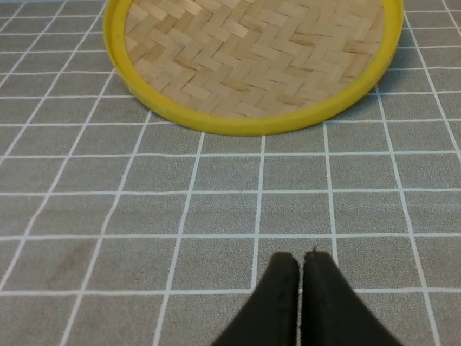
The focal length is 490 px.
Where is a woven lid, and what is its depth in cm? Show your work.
Location: (252, 41)
Opposite edges: (107, 50), (395, 50)
Size in pixels = 395 - 107 = 288 px
Real size ≈ 23.6 cm
Depth = focal length · real size / size in pixels = 490 · 23.6 / 288 = 40.2 cm
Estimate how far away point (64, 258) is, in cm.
28.5
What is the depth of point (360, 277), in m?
0.28
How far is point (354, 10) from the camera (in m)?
0.45
